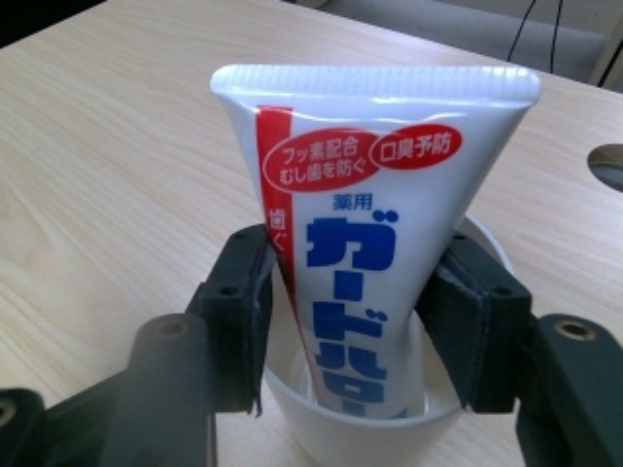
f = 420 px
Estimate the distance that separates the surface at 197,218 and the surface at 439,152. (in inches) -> That's roughly 8.6 inches.
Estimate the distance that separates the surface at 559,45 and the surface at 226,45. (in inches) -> That's roughly 49.1 inches.
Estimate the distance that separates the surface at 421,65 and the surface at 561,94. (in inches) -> That's roughly 4.4 inches.
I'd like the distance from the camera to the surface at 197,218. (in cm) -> The depth is 26.5 centimeters.
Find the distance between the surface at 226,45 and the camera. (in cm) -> Its depth is about 40.3 centimeters.
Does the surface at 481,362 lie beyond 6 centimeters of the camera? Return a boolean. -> True
